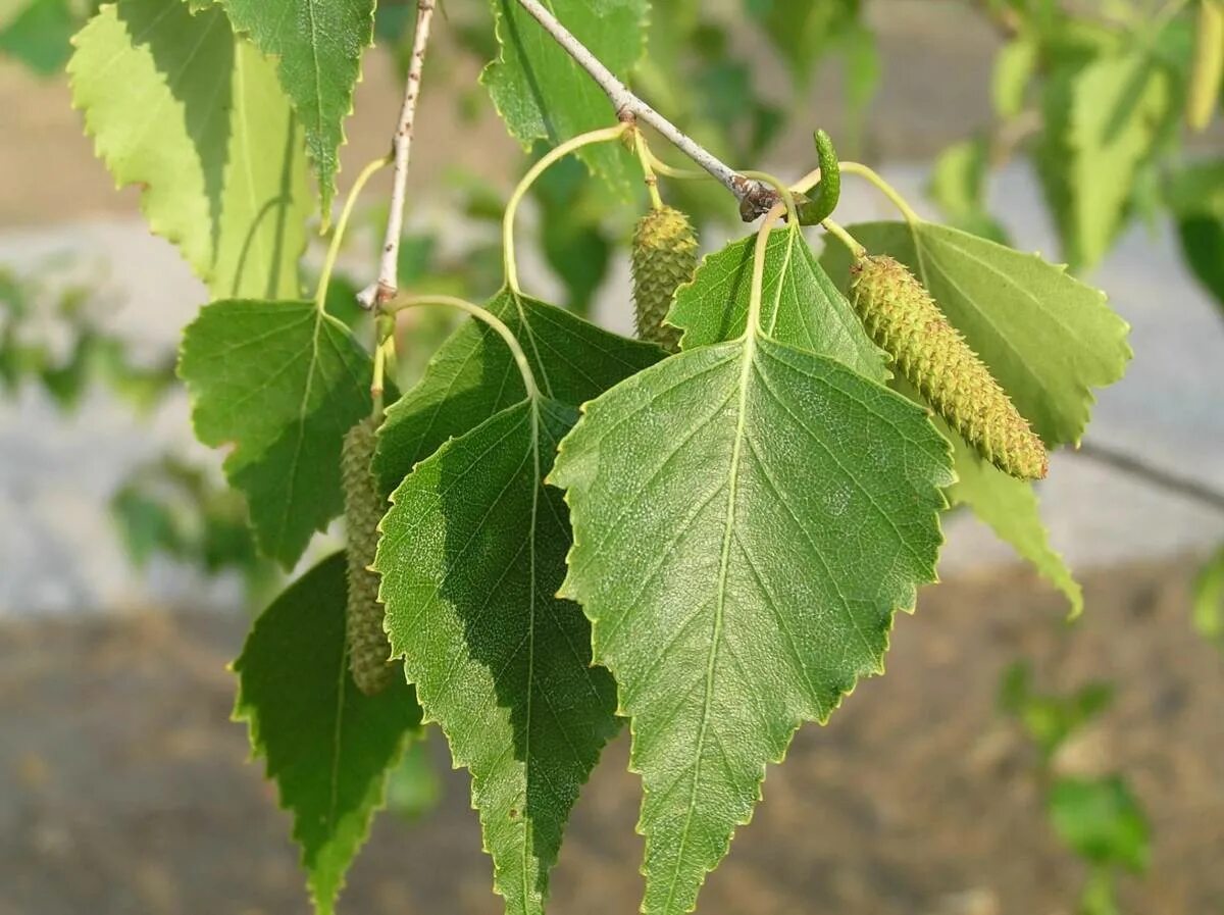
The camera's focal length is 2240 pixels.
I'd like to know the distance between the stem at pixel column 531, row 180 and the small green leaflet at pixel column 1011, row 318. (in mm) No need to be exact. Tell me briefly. Looks like 51 mm.
